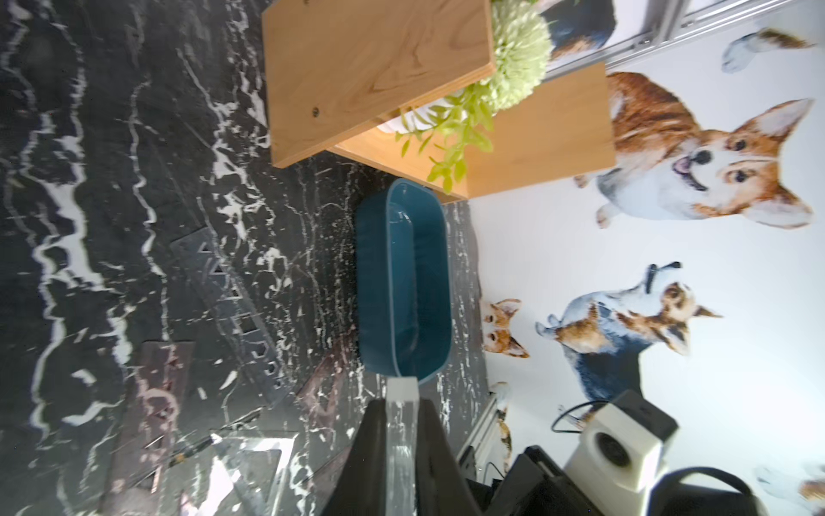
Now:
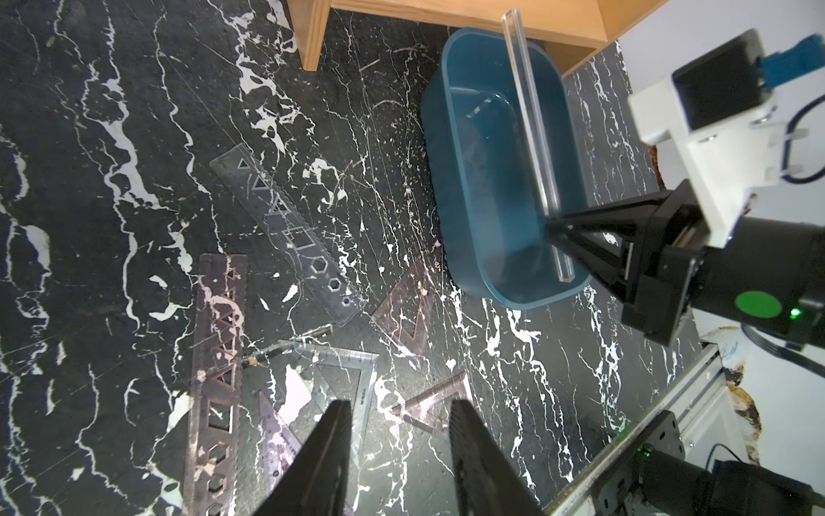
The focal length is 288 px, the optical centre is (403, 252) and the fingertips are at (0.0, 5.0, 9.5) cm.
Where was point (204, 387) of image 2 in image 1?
[119, 500]
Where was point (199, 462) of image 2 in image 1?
out of view
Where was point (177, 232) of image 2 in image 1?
[119, 318]
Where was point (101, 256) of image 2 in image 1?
[10, 348]
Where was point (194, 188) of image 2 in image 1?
[148, 269]
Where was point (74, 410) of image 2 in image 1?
out of view
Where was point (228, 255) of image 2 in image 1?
[173, 342]
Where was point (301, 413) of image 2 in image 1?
[221, 506]
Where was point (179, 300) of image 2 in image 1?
[106, 398]
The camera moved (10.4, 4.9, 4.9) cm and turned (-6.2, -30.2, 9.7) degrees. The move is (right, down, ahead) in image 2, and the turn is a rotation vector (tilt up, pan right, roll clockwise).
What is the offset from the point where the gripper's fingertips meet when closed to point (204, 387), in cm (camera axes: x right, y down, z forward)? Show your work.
In image 1: (119, 500)
Lens distortion: small
Without the rotation = (119, 500) rotated by (6.2, 30.2, -9.7) degrees = (365, 421)
Shift in x = 365 - 204 = 161 px
Pixels from centre = 365 - 403 = -38 px
Depth = (focal length * move right - pixels from centre * move ahead) / shift = (288 * 10.4 - (-38) * 4.9) / 161 = (2995.2 - (-186.2)) / 161 = 3181.4 / 161 = 19.8 cm
Right of the camera ≈ -13.6 cm
Down from the camera ≈ 8.7 cm
Offset = (right, down, depth) - fingertips = (-13.6, 8.7, 19.8) - (0.0, 5.0, 9.5) = (-13.6, 3.7, 10.3) cm
Is that point where the fingertips would close? no
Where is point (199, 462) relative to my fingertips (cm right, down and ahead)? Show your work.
In image 1: out of view, so can't triangulate
Depth ≈ 19.6 cm
Right of the camera ≈ -13.9 cm
Down from the camera ≈ 13.4 cm
Offset = (right, down, depth) - fingertips = (-13.9, 13.4, 19.6) - (0.0, 5.0, 9.5) = (-13.9, 8.4, 10.1) cm
Is that point where the fingertips would close? no
